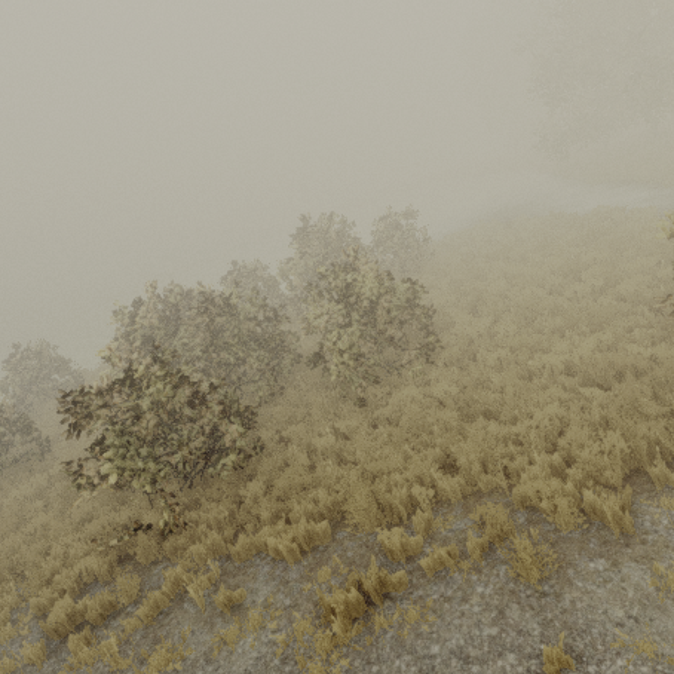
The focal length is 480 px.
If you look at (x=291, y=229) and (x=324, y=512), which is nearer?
(x=324, y=512)

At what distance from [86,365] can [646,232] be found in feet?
94.9

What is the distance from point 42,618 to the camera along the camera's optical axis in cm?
766

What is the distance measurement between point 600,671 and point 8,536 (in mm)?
10838

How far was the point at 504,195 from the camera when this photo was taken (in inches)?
1277

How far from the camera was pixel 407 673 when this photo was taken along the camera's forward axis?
477cm

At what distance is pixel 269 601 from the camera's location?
617 cm

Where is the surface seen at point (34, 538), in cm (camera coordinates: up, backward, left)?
(-411, -1021, 623)

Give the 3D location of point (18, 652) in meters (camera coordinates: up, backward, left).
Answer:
(-4.46, -7.14, 4.52)

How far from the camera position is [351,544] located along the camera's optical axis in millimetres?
6677

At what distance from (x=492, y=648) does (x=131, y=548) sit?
6.60 m

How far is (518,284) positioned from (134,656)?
11267 millimetres

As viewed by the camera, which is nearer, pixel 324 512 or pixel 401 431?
pixel 324 512

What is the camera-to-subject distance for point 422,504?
6.74m

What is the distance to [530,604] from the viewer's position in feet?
16.1

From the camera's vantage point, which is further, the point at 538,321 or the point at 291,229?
the point at 291,229

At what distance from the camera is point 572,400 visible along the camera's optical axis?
786cm

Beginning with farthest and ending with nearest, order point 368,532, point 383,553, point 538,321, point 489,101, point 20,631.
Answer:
point 489,101 > point 538,321 > point 20,631 > point 368,532 > point 383,553

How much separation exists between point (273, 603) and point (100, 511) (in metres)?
5.49

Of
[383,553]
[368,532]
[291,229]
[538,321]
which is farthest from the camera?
[291,229]

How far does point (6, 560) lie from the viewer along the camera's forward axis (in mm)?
8947

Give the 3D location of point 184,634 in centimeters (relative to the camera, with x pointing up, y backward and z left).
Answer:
(-373, -628, 191)
